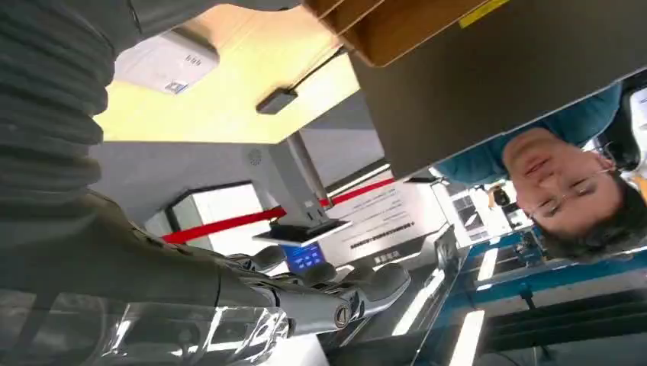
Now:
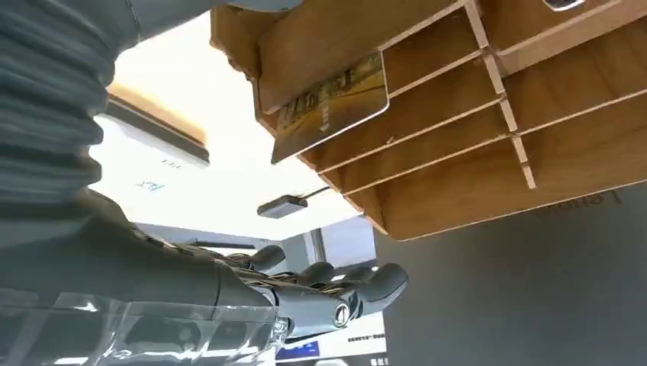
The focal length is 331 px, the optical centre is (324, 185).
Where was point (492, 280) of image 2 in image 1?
[451, 89]
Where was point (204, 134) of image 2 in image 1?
[211, 31]
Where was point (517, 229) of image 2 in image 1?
[464, 48]
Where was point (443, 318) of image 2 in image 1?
[422, 126]
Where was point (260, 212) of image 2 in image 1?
[259, 109]
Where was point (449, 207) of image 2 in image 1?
[411, 30]
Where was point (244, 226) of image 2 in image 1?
[246, 131]
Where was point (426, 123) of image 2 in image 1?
out of view
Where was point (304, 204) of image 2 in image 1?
[295, 94]
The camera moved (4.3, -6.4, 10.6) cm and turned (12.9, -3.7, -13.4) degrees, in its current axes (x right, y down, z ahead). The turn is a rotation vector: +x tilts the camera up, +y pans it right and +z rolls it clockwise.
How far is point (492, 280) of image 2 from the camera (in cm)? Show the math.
Match in image 1: (451, 89)
Lens distortion: small
Without the rotation = (451, 89) rotated by (-12.9, 3.7, 13.4) degrees = (482, 198)
Parallax in y = 198 - 280 = -82 px
Pixels from centre = 198 - 185 = 13 px
Depth = (focal length * move down - pixels from centre * move ahead) / parallax = (331 * (-6.4) - 13 * 10.6) / (-82) = (-2118.4 - 137.8) / (-82) = -2256.2 / (-82) = 27.5 cm
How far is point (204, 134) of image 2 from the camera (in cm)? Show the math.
Match in image 1: (211, 31)
Lens distortion: small
Without the rotation = (211, 31) rotated by (-12.9, 3.7, 13.4) degrees = (269, 98)
Parallax in x = 269 - 204 = 65 px
Pixels from centre = 269 - 324 = -55 px
Depth = (focal length * move right - pixels from centre * move ahead) / parallax = (331 * 4.3 - (-55) * 10.6) / 65 = (1423.3 - (-583)) / 65 = 2006.3 / 65 = 30.9 cm
